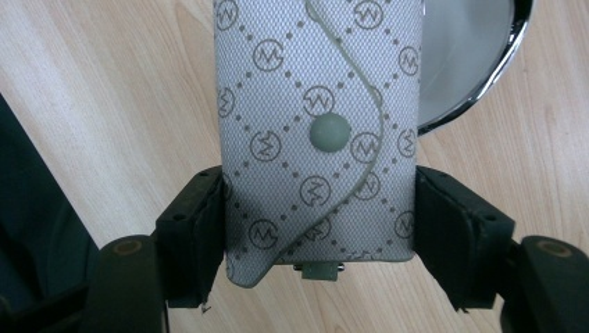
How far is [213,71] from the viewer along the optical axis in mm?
207

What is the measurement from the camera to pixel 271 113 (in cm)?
8.0

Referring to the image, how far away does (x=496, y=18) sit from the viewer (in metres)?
0.116

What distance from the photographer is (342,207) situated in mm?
84

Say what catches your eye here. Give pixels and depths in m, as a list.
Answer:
- grey patterned pouch (320, 125): 0.079 m

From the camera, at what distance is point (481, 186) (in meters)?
0.242

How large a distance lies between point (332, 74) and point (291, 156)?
2.4 centimetres

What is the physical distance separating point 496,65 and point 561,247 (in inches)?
3.18

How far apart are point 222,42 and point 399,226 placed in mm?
71

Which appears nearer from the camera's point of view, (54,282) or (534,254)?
(534,254)

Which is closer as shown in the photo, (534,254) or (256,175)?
(534,254)

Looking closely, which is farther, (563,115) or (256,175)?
(563,115)

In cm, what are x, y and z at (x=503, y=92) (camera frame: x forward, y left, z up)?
(23.1, -16.2, 5.7)

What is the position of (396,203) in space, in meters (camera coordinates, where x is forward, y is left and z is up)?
(0.085, -0.029, -0.011)

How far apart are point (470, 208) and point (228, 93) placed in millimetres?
66

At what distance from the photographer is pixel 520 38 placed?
113mm

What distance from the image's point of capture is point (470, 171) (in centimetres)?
23.9

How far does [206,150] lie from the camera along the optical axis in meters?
0.216
